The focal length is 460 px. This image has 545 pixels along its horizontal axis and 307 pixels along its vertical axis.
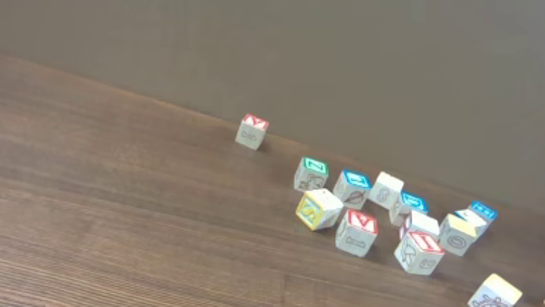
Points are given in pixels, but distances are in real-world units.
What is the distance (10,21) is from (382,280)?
54.0 centimetres

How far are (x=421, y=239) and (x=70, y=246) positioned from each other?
32.1cm

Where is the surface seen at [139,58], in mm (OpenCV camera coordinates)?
(-174, -123, 596)

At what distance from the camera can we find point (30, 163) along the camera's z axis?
39.5 centimetres

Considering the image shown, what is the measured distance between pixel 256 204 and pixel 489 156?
1.262ft

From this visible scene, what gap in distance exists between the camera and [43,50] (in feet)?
1.930

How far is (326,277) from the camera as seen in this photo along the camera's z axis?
398mm

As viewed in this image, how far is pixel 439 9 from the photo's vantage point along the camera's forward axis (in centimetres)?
57.6

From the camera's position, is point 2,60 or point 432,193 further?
point 432,193

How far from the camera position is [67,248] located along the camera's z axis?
323 millimetres

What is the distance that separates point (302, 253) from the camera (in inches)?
16.44

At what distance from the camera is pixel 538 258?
0.580 meters

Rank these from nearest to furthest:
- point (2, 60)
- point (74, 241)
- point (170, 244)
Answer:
point (74, 241)
point (170, 244)
point (2, 60)

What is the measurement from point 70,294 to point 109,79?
383 mm

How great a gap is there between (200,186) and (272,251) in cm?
10.5

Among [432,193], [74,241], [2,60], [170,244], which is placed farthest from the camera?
[432,193]

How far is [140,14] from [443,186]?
482 millimetres

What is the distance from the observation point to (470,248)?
21.24 inches

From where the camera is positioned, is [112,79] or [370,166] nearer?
[112,79]

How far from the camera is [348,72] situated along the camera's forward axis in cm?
61.0

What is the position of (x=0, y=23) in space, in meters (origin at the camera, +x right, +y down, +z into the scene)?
(-0.347, -0.166, 0.571)

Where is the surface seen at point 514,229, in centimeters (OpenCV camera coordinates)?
(32.4, 10.3, 62.8)
